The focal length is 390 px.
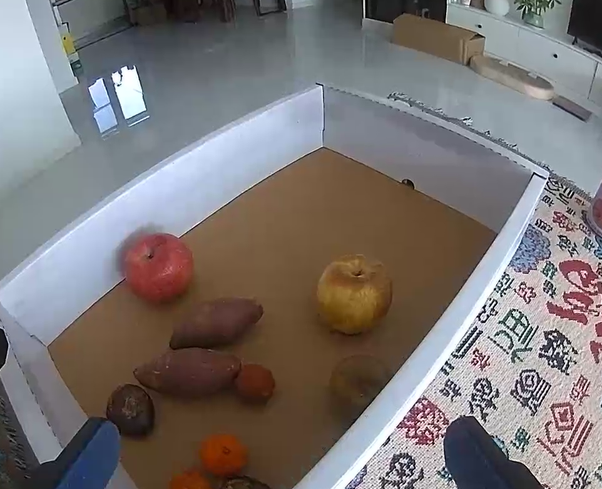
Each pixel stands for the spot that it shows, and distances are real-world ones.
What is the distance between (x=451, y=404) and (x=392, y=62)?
2493mm

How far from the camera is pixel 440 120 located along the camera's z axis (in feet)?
1.324

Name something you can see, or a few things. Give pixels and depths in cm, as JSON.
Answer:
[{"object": "white-walled box", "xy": [461, 310], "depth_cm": 23.0}, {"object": "small reddish-brown fruit", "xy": [255, 382], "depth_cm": 27.3}, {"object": "patterned cloth", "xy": [586, 379], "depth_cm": 28.3}]

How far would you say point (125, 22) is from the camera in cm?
412.9

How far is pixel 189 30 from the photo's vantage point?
3.380 meters

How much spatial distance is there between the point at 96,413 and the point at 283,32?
3.321 m

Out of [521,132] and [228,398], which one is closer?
[228,398]

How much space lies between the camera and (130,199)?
13.43 inches

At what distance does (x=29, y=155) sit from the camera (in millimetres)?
1540

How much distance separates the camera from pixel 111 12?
13.100 ft

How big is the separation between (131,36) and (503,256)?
15.223 feet

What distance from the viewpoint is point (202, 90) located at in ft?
6.869

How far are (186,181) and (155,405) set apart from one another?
0.737 ft

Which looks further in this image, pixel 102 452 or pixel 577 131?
pixel 577 131

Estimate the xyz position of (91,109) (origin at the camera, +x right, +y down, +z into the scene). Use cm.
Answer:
(-132.0, -92.6, 212.8)

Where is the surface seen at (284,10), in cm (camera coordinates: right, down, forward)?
(-14.0, -261.6, 370.5)

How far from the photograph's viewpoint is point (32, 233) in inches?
51.21

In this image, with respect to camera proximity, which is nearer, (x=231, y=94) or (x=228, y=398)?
(x=228, y=398)
